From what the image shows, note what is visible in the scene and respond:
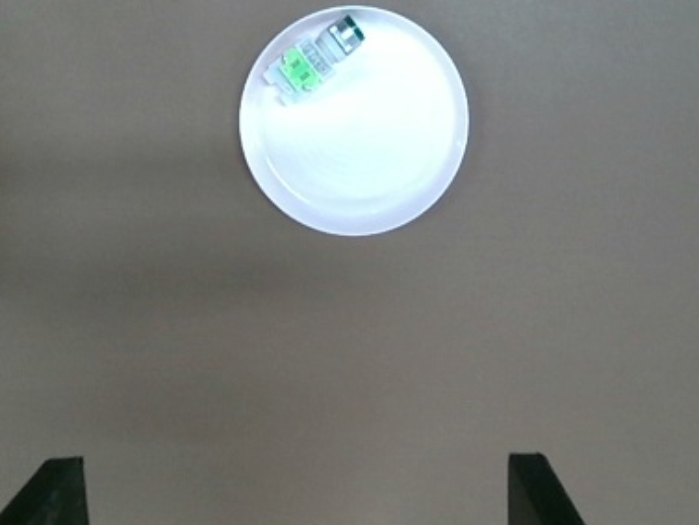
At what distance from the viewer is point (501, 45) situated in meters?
0.57

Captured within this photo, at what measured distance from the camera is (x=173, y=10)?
22.25 inches

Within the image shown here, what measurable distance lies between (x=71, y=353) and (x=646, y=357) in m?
0.51

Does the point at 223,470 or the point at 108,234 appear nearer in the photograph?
the point at 108,234

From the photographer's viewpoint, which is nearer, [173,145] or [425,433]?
[173,145]

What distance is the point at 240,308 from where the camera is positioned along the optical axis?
0.63 metres

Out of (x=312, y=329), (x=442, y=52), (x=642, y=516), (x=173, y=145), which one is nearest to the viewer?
(x=442, y=52)

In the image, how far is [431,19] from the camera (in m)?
0.56

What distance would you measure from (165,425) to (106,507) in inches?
4.11

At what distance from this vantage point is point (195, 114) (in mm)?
588

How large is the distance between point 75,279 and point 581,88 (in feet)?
1.51

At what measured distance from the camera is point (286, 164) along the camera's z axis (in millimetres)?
596

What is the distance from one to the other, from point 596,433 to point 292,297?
0.30 metres

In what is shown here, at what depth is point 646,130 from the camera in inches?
23.10

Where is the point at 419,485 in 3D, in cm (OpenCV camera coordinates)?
(6.5, 20.4, 67.7)

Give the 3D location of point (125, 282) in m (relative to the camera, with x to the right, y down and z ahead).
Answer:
(-0.196, 0.017, 0.628)

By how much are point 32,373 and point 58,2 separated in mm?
326

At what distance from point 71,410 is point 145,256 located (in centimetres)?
16.4

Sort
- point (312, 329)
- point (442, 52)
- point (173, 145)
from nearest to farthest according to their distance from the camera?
point (442, 52) → point (173, 145) → point (312, 329)

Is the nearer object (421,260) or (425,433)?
(421,260)

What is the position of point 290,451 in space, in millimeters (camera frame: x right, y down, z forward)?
(-54, 172, 669)

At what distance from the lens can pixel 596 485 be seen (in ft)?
2.21

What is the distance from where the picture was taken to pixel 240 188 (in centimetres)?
60.4
